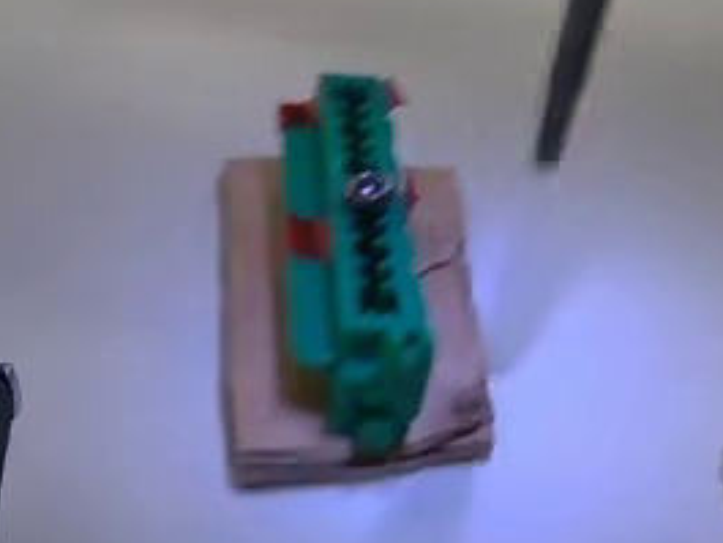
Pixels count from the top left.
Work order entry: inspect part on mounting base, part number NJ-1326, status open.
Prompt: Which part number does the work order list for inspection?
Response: NJ-1326

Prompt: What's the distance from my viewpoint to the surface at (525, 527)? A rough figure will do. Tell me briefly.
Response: 10 cm.

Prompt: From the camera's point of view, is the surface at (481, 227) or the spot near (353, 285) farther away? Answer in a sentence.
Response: The surface at (481, 227) is deeper.

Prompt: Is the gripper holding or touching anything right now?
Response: No, nothing appears to be held or touched by the gripper in this view.

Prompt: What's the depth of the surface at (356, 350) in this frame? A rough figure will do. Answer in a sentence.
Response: It's about 10 cm away.

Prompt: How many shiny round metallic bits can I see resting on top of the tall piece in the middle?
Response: Just one

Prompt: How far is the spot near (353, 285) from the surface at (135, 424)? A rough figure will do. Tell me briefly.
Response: Estimated: 3 cm.

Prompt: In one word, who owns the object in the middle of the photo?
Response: Unknown

